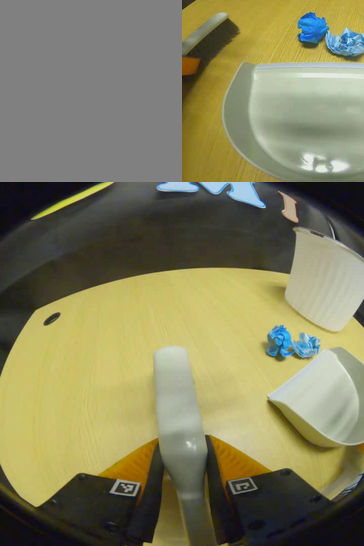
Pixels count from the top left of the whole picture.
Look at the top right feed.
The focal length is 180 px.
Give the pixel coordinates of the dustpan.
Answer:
[329,119]

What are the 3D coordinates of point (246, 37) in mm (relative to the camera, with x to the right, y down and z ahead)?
(-55, -113, 320)

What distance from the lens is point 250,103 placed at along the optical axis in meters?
0.20

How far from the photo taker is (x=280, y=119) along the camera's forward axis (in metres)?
0.18

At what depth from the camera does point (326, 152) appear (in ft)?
0.48

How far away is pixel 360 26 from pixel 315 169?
0.904 ft

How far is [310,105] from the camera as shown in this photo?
0.18m

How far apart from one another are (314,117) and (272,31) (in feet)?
0.70

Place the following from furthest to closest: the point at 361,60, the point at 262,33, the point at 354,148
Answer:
the point at 262,33 → the point at 361,60 → the point at 354,148

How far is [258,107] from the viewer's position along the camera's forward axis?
192 millimetres

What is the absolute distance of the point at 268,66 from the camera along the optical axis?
0.21 metres

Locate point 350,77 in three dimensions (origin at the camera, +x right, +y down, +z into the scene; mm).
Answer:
(83, -18, 177)

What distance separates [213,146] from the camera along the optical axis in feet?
0.69

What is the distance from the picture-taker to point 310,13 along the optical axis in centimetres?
24.5

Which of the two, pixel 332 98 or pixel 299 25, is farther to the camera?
pixel 299 25

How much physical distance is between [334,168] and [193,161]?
0.599 ft

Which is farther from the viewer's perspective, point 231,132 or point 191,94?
point 191,94

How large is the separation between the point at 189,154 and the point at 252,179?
0.10 meters
